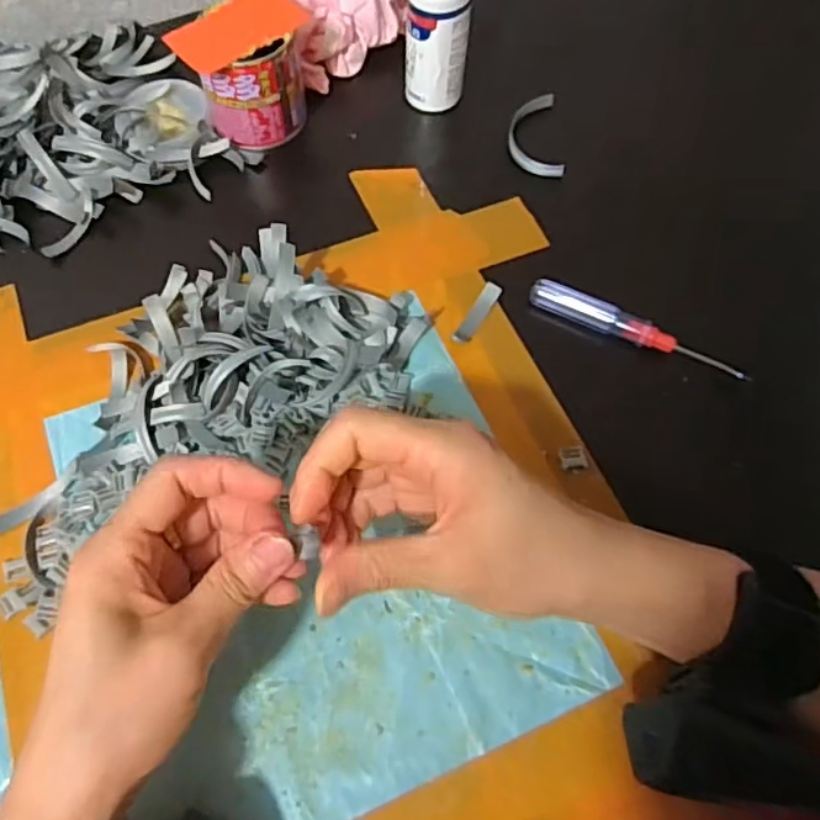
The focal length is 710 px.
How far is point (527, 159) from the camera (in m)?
0.47
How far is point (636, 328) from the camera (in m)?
0.39
